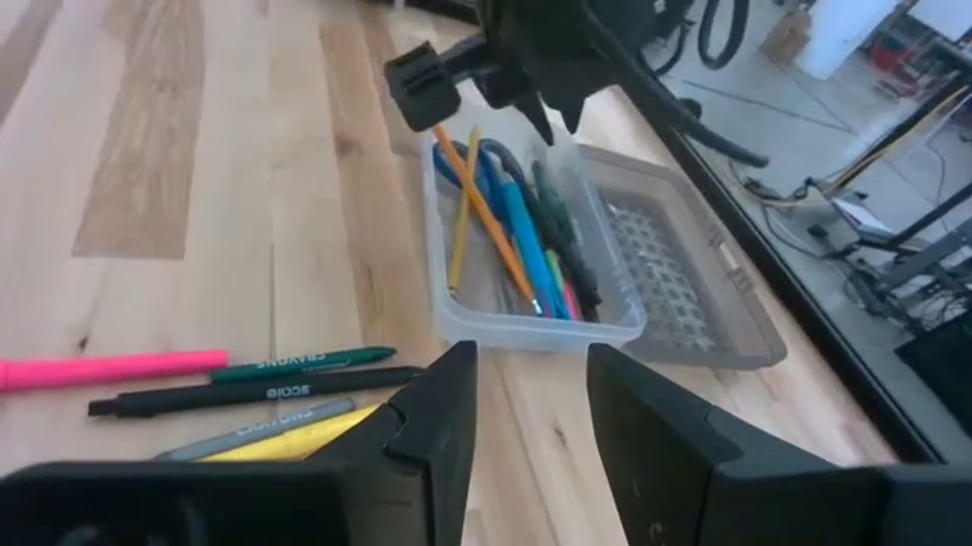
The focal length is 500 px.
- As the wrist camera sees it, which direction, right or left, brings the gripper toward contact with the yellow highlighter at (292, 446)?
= left
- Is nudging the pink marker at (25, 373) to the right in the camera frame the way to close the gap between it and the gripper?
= yes
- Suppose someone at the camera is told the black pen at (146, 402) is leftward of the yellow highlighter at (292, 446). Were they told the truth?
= yes
